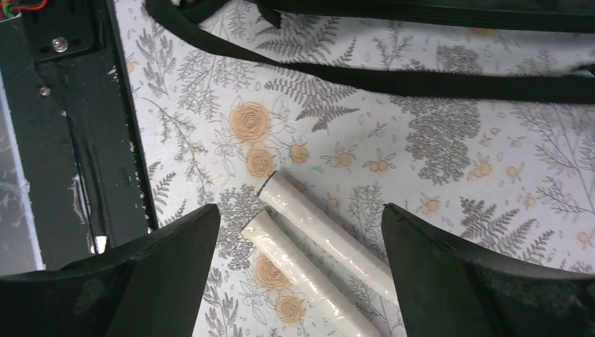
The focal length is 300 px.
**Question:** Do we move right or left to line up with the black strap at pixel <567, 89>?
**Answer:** Right

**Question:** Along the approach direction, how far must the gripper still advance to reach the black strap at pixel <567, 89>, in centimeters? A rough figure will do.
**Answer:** Approximately 16 cm

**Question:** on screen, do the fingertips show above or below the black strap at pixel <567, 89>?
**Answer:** Below

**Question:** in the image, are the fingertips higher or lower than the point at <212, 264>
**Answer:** Higher

